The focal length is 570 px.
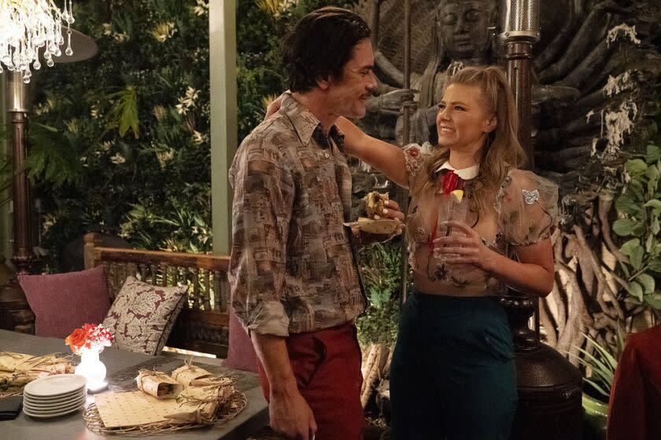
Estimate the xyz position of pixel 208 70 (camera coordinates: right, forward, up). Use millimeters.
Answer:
(-889, 4117, 1090)

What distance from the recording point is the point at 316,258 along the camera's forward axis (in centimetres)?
130

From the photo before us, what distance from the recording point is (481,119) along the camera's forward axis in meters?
1.59

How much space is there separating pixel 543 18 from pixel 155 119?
2.84m

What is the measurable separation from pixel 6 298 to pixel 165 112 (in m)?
1.70

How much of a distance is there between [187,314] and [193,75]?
1826 millimetres

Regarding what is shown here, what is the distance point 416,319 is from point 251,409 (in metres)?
0.63

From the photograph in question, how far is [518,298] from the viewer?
2.03 meters

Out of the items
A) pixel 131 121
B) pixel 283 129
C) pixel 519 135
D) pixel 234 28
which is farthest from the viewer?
pixel 131 121

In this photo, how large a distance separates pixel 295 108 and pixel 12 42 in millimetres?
2057

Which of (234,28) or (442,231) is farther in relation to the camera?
(234,28)

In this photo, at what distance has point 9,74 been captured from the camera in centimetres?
418

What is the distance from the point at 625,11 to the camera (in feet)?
8.92

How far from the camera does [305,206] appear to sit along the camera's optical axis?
1.28 metres

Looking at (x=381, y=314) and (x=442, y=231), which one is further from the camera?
(x=381, y=314)

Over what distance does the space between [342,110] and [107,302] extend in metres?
2.56

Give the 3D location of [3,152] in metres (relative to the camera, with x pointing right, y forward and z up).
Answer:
(-2.77, 4.79, 0.57)

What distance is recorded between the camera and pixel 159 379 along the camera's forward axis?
1.86m

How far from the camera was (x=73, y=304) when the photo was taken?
3.29 meters

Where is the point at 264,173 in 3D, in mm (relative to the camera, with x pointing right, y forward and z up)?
(-141, 1202, 99)

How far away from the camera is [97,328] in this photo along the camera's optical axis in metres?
2.14

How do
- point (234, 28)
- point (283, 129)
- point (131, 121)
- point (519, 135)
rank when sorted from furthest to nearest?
point (131, 121), point (234, 28), point (519, 135), point (283, 129)

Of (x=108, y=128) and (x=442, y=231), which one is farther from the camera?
(x=108, y=128)
